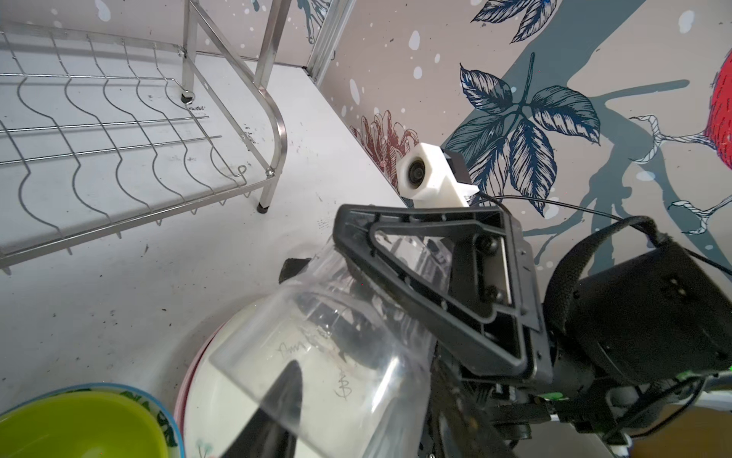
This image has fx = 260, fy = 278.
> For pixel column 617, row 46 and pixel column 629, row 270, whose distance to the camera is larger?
Pixel column 617, row 46.
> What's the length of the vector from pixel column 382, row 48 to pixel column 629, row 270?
65.8 cm.
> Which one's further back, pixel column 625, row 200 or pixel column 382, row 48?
Pixel column 382, row 48.
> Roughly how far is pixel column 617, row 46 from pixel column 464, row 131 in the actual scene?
25.3 cm.
